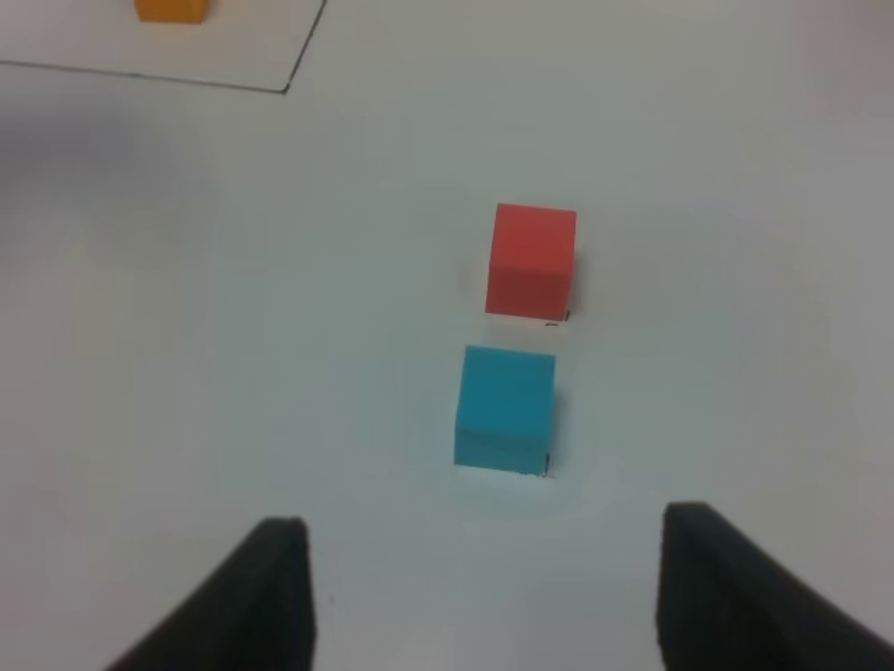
Please determine whether the blue block at x=504, y=415 exceeds 16 cm in straight-line distance from the gripper's fingertips. Yes or no?
yes
So in this frame, is the gripper off to the left or the right of the red block at x=532, y=252?
left
If the red block at x=532, y=252 is your reference, is the blue block at x=504, y=415 up or down in this image?
down
